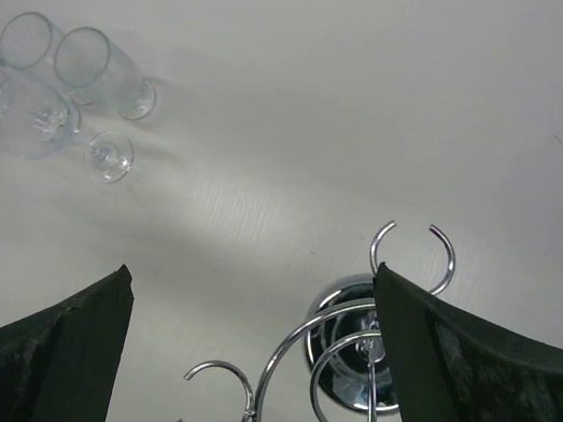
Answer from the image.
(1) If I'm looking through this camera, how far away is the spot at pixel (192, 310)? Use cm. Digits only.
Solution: 49.4
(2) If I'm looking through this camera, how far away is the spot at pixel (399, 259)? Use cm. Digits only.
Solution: 46.2
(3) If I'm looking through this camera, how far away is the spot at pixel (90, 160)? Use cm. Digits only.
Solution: 54.6
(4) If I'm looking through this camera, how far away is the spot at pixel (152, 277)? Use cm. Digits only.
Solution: 50.9
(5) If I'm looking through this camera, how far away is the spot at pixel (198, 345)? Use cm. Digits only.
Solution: 48.7
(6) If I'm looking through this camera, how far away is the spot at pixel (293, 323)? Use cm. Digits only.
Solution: 47.2
